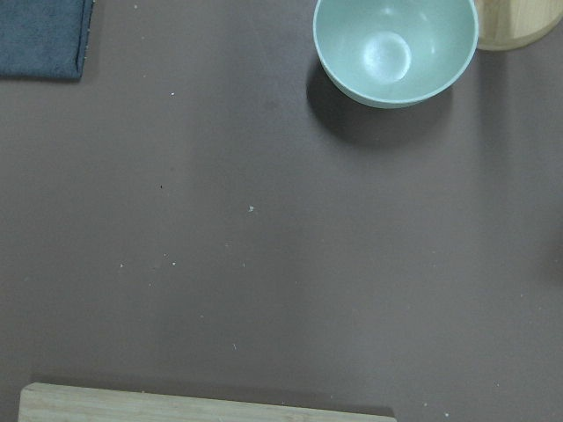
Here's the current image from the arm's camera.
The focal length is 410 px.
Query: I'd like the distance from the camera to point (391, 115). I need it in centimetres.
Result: 38.5
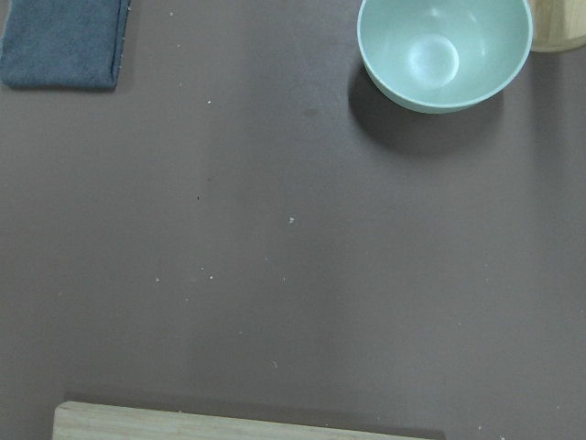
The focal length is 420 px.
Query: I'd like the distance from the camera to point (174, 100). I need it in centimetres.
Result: 40.9
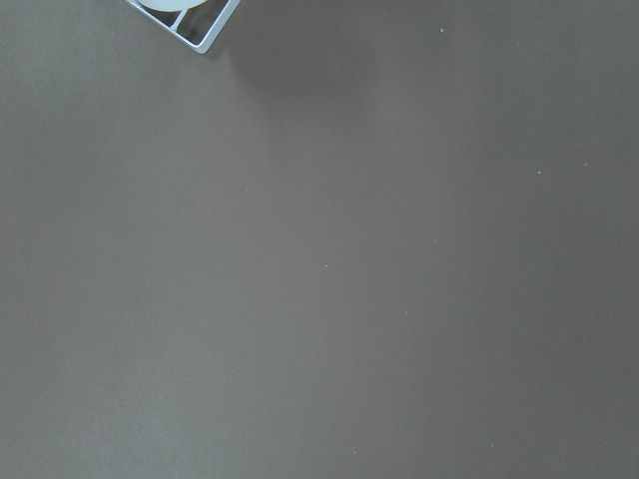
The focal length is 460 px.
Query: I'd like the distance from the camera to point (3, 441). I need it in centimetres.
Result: 38.8
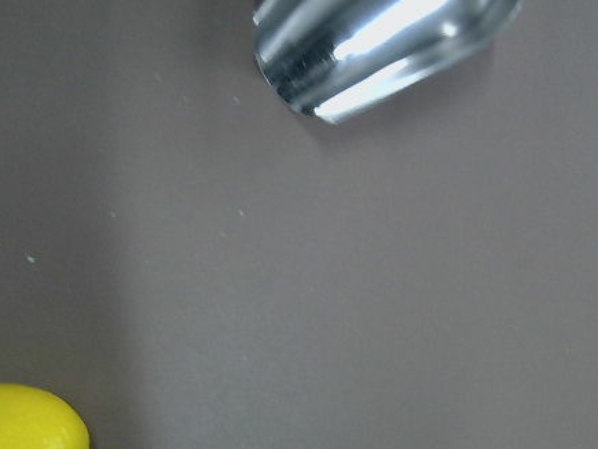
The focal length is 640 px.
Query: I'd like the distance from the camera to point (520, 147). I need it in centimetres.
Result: 37.0
